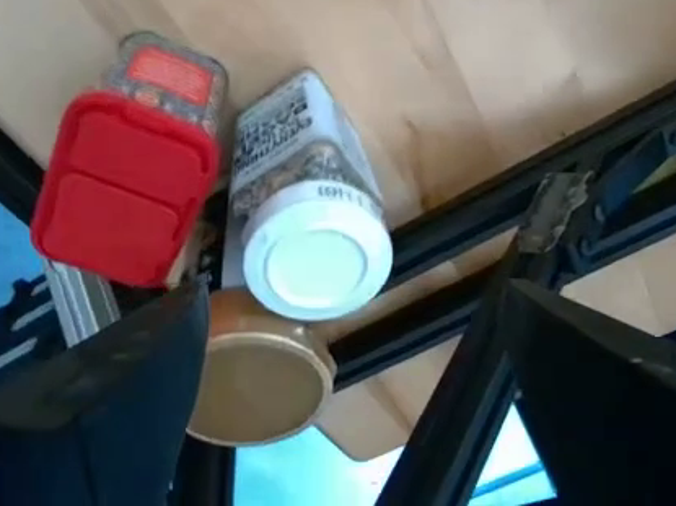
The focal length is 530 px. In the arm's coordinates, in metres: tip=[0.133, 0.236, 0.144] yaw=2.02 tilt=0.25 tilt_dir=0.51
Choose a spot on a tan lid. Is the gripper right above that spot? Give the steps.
Tan lid: pixel (263, 379)
Going straight down, the gripper lands at: (336, 53)
Offset right in the picture ≈ -0.030 m
Offset up in the picture ≈ -0.082 m
Picture right, in the arm's axes = (cos(yaw), sin(yaw)) = (cos(2.02), sin(2.02)) = (-0.434, 0.901)
Picture up, in the arm's axes = (-sin(yaw), cos(yaw)) = (-0.901, -0.434)
Move = offset right × picture right + offset up × picture up = -0.030 × (-0.434, 0.901) + (-0.082) × (-0.901, -0.434) = (0.087, 0.009) m
Target = tip + move = (0.133, 0.236) + (0.087, 0.009) = (0.220, 0.245) m
Distance to move = √(0.087² + 0.009²) = 0.087 m
Lined up (within 0.02 m)? 0.087 ≥ 0.02, so no
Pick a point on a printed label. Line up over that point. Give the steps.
Printed label: pixel (276, 127)
Going straight down, the gripper lands at: (336, 53)
Offset right in the picture ≈ -0.026 m
Offset up in the picture ≈ -0.012 m
Picture right, in the arm's axes = (cos(yaw), sin(yaw)) = (cos(2.02), sin(2.02)) = (-0.434, 0.901)
Picture up, in the arm's axes = (-sin(yaw), cos(yaw)) = (-0.901, -0.434)
Move = offset right × picture right + offset up × picture up = -0.026 × (-0.434, 0.901) + (-0.012) × (-0.901, -0.434) = (0.022, -0.018) m
Target = tip + move = (0.133, 0.236) + (0.022, -0.018) = (0.155, 0.218) m
Distance to move = √(0.022² + (-0.018)²) = 0.028 m
Lined up before the move (within 0.02 m)? 0.028 ≥ 0.02, so no
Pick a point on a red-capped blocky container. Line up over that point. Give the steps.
Red-capped blocky container: pixel (127, 179)
Going straight down, the gripper lands at: (336, 53)
Offset right in the picture ≈ -0.074 m
Offset up in the picture ≈ -0.014 m
Picture right, in the arm's axes = (cos(yaw), sin(yaw)) = (cos(2.02), sin(2.02)) = (-0.434, 0.901)
Picture up, in the arm's axes = (-sin(yaw), cos(yaw)) = (-0.901, -0.434)
Move = offset right × picture right + offset up × picture up = -0.074 × (-0.434, 0.901) + (-0.014) × (-0.901, -0.434) = (0.045, -0.061) m
Target = tip + move = (0.133, 0.236) + (0.045, -0.061) = (0.178, 0.175) m
Distance to move = √(0.045² + (-0.061)²) = 0.076 m
Lined up before the move (within 0.02 m)? 0.076 ≥ 0.02, so no
